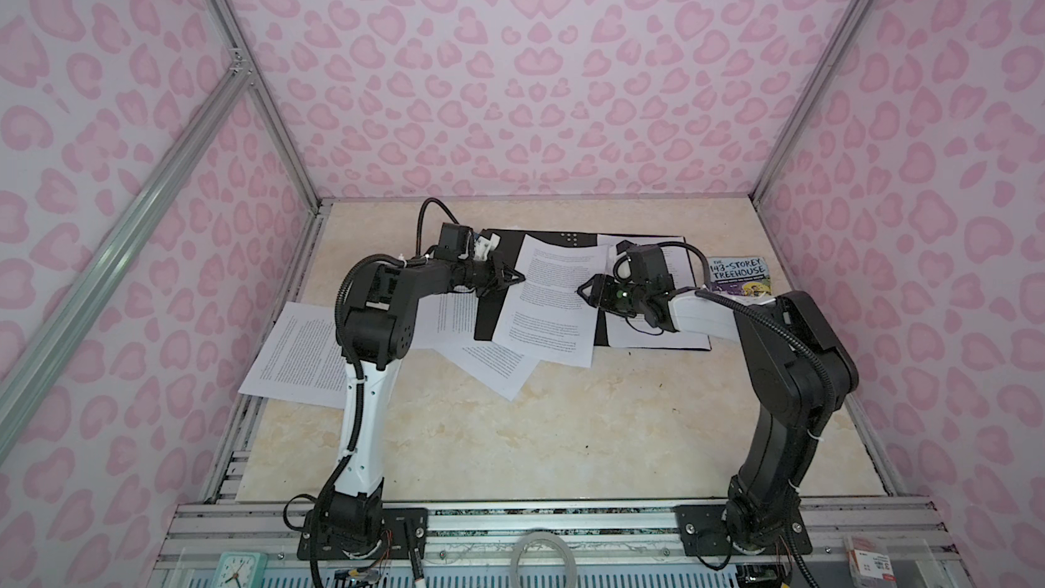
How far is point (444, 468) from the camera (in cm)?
81.7
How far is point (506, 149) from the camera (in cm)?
115.8
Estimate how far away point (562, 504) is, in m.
0.783
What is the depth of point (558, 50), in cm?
97.2
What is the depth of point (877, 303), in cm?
89.1
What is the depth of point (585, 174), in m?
1.218
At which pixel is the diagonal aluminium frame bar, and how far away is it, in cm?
(238, 76), 90.9 cm
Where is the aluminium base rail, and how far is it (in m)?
(645, 539), 0.748 m
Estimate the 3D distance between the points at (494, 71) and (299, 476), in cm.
86.6
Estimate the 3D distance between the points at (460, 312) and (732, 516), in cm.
59.9
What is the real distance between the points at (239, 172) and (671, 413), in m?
0.988
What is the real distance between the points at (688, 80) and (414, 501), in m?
0.991
